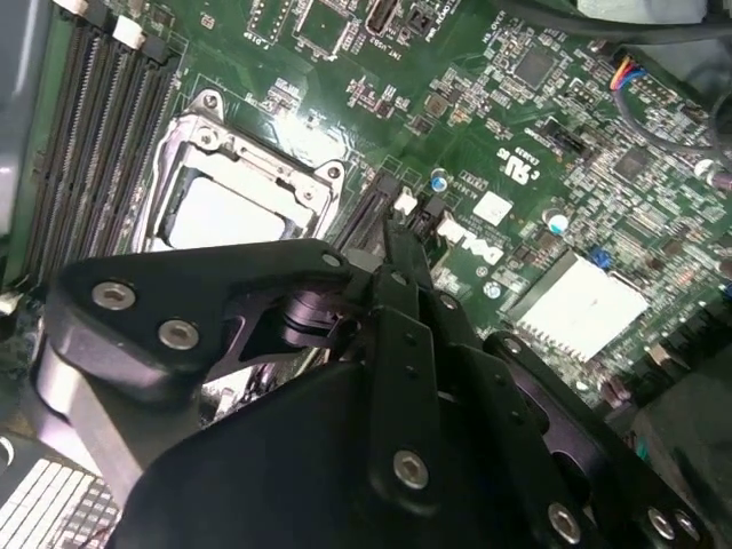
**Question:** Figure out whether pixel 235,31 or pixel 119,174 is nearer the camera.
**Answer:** Pixel 235,31 is closer.

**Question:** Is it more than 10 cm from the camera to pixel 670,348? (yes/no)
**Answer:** yes

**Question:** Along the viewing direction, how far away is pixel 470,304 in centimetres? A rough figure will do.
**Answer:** About 22 cm.

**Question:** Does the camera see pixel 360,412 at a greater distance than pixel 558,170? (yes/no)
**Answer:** no

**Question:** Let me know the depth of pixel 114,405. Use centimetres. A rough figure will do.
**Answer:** 7 cm.

